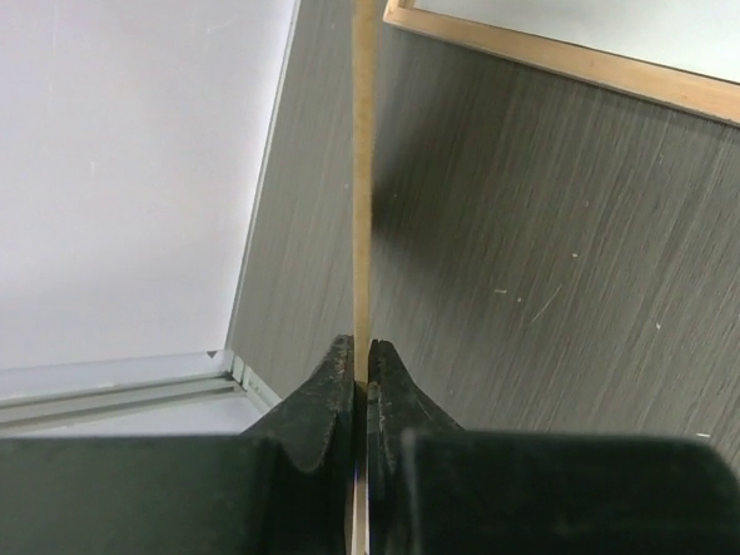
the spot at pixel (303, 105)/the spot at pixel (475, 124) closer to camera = spot at pixel (475, 124)
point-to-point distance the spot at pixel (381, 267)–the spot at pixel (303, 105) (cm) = 22.4
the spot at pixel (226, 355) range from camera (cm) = 77.0
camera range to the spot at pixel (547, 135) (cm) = 39.7
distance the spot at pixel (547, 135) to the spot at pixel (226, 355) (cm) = 54.6
